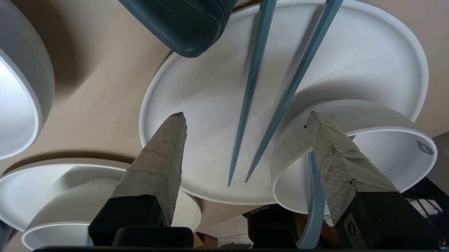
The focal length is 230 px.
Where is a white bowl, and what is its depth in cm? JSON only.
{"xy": [27, 75], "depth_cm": 8.7}
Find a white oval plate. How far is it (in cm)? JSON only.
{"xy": [368, 67], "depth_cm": 15.8}
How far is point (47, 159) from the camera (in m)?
0.204
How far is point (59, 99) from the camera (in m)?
0.162
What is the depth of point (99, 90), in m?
0.158
